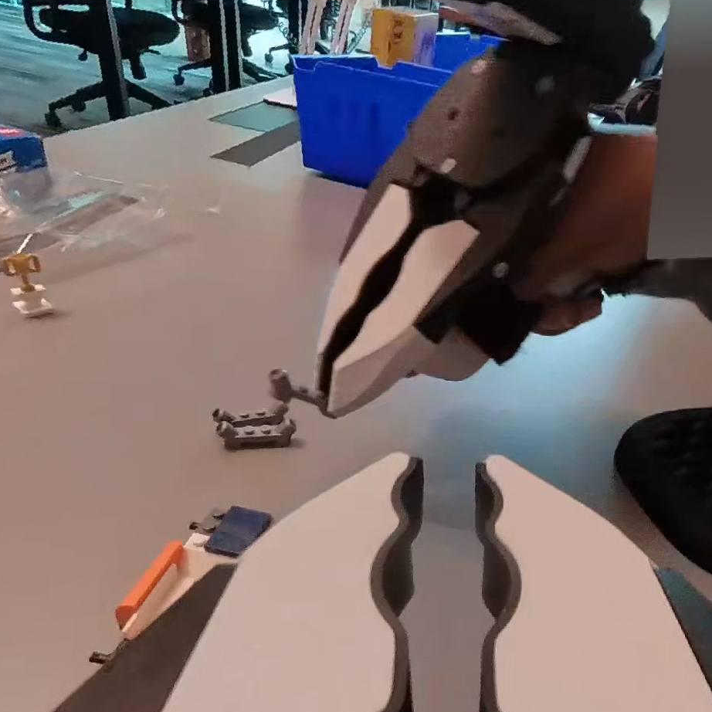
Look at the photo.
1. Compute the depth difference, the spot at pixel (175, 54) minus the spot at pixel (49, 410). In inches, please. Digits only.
210.1
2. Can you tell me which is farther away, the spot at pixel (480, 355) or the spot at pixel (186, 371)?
spot at pixel (186, 371)
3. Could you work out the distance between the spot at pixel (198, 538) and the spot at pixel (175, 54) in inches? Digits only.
235.6
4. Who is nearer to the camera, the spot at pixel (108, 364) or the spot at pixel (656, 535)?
spot at pixel (656, 535)
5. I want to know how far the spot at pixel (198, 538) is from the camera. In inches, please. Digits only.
9.3
